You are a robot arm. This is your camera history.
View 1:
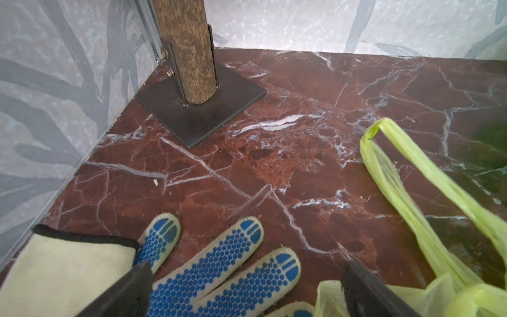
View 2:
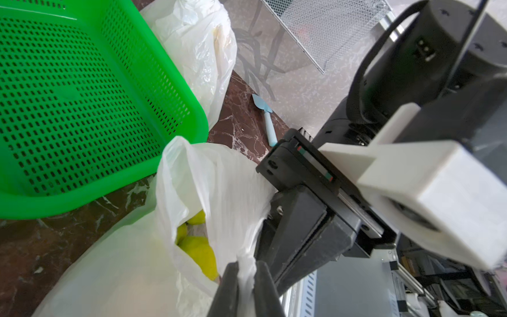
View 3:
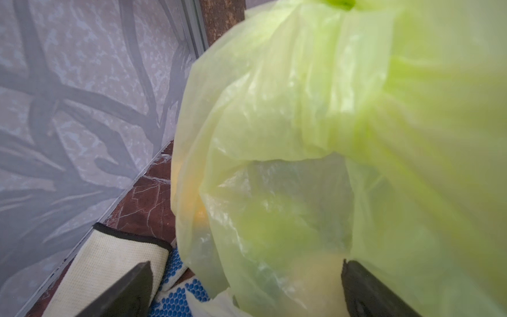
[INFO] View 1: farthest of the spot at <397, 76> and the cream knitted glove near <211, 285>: spot at <397, 76>
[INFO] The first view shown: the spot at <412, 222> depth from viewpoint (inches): 7
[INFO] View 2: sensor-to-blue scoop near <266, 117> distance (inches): 24
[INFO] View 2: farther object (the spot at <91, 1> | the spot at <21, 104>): spot at <91, 1>
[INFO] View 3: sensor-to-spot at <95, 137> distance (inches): 11
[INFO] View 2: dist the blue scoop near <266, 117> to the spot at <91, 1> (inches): 18
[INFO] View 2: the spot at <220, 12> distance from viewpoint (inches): 14
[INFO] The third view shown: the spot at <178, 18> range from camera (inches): 15
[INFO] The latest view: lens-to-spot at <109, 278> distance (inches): 6
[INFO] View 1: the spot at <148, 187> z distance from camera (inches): 8
